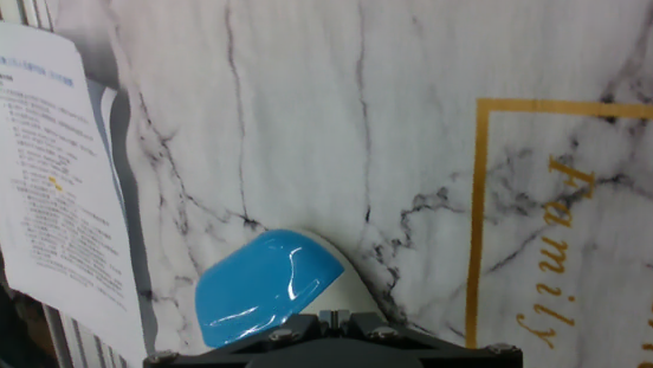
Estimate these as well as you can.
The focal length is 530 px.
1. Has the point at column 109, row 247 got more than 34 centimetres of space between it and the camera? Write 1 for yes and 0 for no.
1
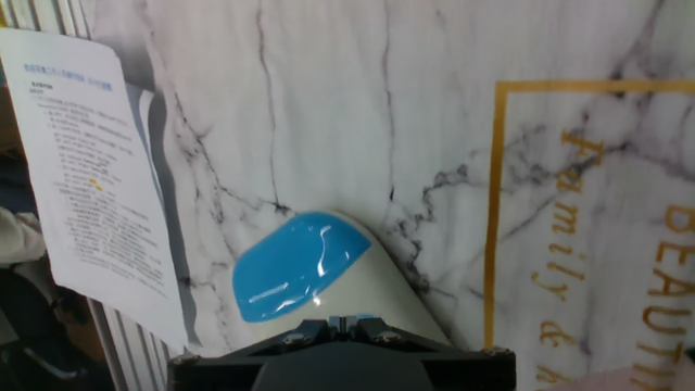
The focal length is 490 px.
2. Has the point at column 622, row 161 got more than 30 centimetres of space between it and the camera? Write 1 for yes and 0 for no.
0
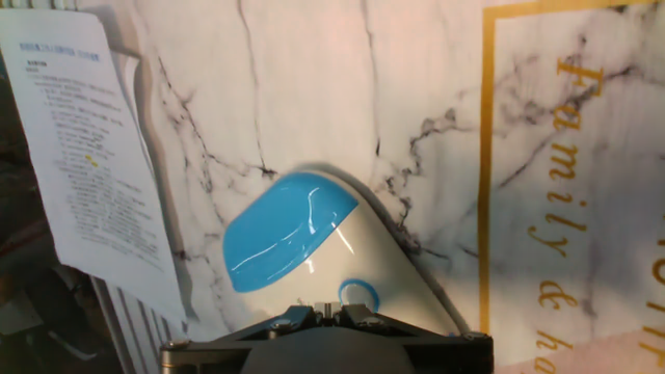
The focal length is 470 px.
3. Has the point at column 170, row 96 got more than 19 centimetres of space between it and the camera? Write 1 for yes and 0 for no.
1
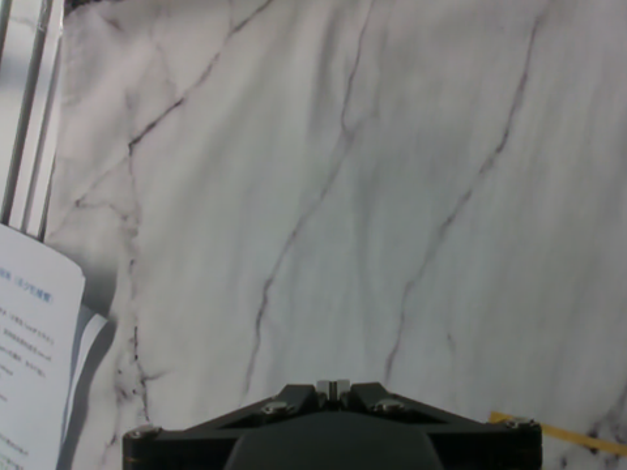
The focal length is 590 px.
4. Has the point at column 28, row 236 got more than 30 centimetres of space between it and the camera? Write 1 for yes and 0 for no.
1
